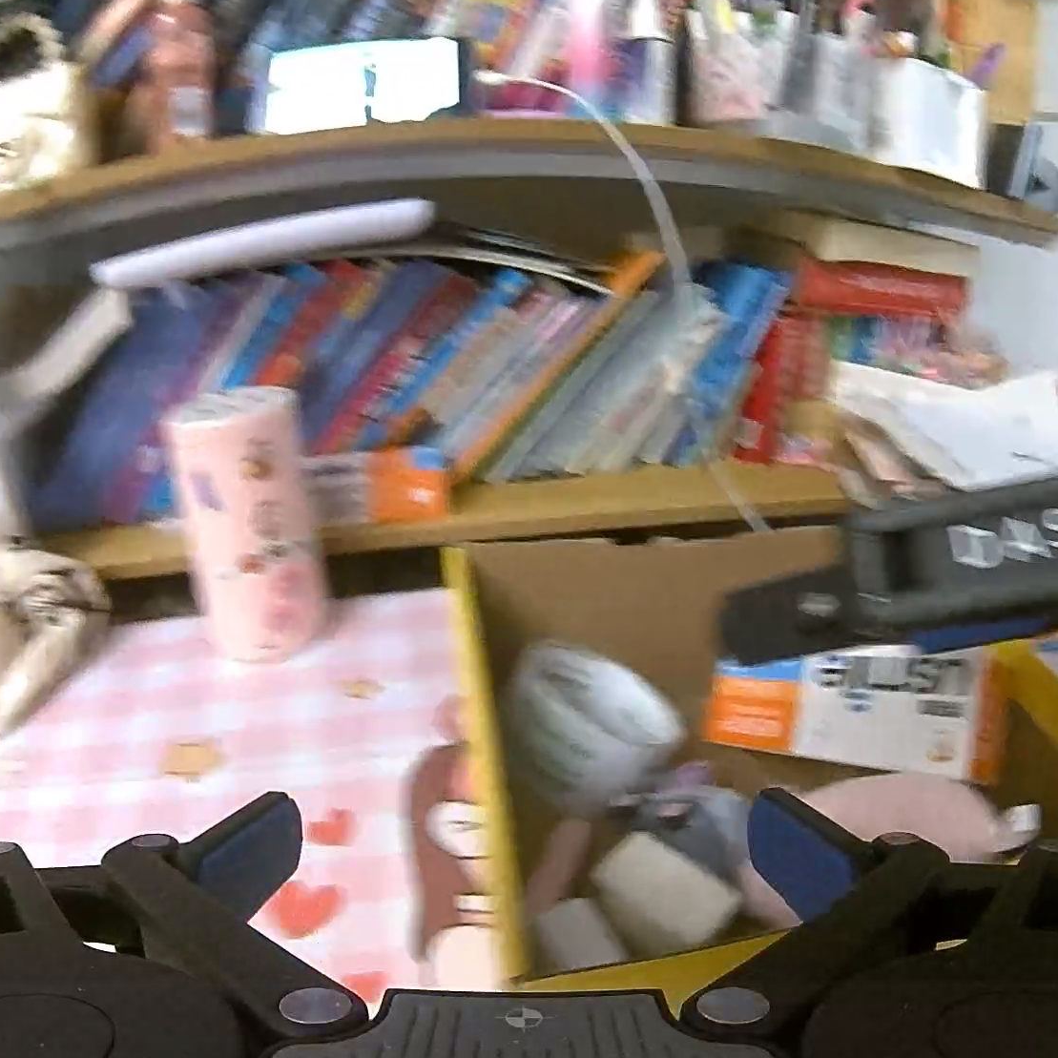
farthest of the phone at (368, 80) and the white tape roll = phone
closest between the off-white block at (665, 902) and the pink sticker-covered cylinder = off-white block
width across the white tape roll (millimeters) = 72
